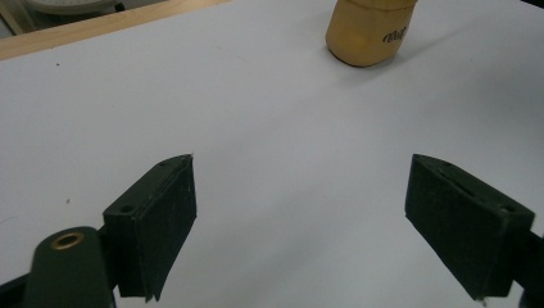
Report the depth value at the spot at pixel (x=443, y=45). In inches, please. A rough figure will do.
13 in

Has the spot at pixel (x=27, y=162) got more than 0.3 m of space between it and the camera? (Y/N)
N

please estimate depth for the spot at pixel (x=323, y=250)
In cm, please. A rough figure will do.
17 cm

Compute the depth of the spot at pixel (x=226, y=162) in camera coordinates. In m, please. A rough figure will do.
0.21 m

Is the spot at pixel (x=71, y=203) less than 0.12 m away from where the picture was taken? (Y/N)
N

